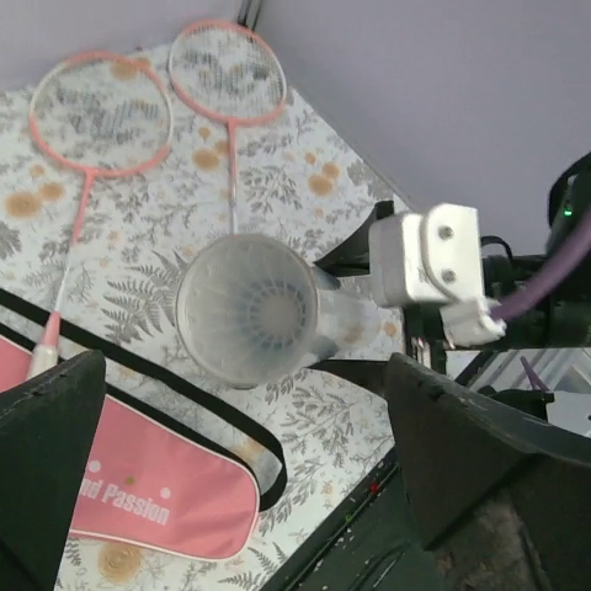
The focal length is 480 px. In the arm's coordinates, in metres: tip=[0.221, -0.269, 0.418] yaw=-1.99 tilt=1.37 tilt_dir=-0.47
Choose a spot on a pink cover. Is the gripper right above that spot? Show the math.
Pink cover: at (156, 491)
Going straight down, the gripper lands at: (143, 497)
Offset right in the picture ≈ 0.014 m
Offset up in the picture ≈ 0.006 m
Picture right, in the arm's axes = (cos(yaw), sin(yaw)) = (cos(-1.99), sin(-1.99)) = (-0.407, -0.913)
Picture up, in the arm's axes = (-sin(yaw), cos(yaw)) = (0.913, -0.407)
Move = offset right × picture right + offset up × picture up = 0.014 × (-0.407, -0.913) + 0.006 × (0.913, -0.407) = (0.000, -0.015) m
New position = tip + move = (0.221, -0.269) + (0.000, -0.015) = (0.221, -0.284) m
Length of the move = √(0.000² + (-0.015)²) = 0.015 m
Lined up (within 0.02 m)? 0.015 < 0.02, so yes
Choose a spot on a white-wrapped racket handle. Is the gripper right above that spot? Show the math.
White-wrapped racket handle: at (44, 356)
Going straight down, the gripper lands at: (143, 497)
Offset right in the picture ≈ -0.116 m
Offset up in the picture ≈ 0.131 m
Picture right, in the arm's axes = (cos(yaw), sin(yaw)) = (cos(-1.99), sin(-1.99)) = (-0.407, -0.913)
Picture up, in the arm's axes = (-sin(yaw), cos(yaw)) = (0.913, -0.407)
Move = offset right × picture right + offset up × picture up = -0.116 × (-0.407, -0.913) + 0.131 × (0.913, -0.407) = (0.167, 0.053) m
New position = tip + move = (0.221, -0.269) + (0.167, 0.053) = (0.388, -0.216) m
Length of the move = √(0.167² + 0.053²) = 0.175 m
Lined up (within 0.02 m)? 0.175 ≥ 0.02, so no
